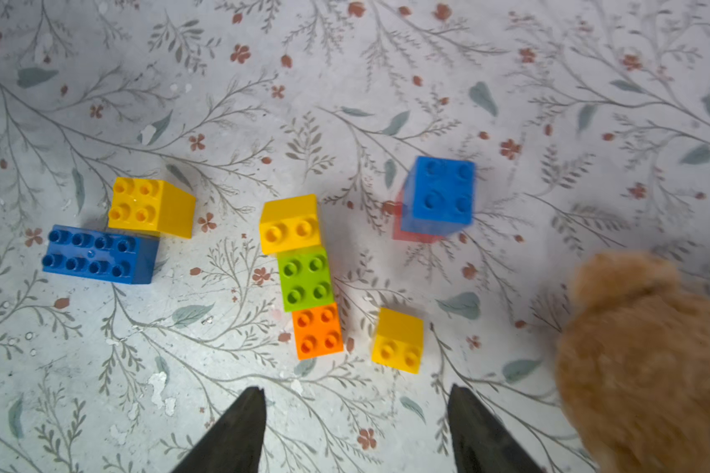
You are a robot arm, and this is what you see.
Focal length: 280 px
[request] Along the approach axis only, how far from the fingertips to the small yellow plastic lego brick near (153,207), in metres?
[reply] Approx. 0.11 m.
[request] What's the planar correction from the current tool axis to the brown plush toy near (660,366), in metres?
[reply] Right by 0.15 m and down by 0.02 m.
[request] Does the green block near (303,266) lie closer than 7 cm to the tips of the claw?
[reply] No.
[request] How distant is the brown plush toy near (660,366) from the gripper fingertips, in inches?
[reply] Approx. 6 in.
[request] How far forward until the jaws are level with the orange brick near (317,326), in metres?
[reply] Approx. 0.09 m.
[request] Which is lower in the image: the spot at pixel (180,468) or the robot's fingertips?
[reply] The spot at pixel (180,468).
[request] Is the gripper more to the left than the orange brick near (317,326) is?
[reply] No.
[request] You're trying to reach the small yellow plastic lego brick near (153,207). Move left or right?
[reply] Left.
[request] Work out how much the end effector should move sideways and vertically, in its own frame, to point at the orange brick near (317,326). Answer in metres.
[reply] Left by 0.03 m and down by 0.04 m.
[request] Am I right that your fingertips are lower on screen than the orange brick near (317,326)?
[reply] Yes.
